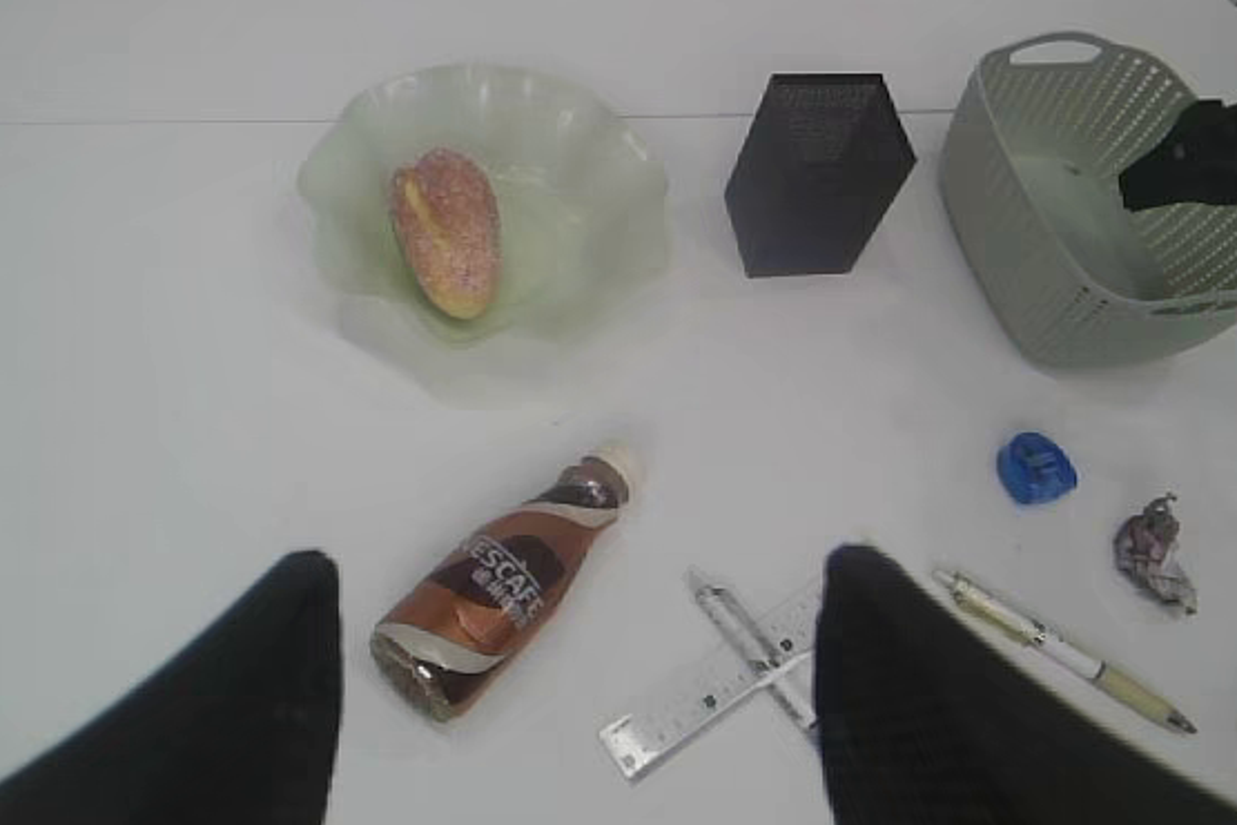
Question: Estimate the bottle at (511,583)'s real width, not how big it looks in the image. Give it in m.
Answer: About 0.053m, judging by the image.

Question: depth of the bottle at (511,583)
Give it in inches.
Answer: Estimated at 20.3in.

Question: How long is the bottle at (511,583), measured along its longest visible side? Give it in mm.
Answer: I'd say 156mm.

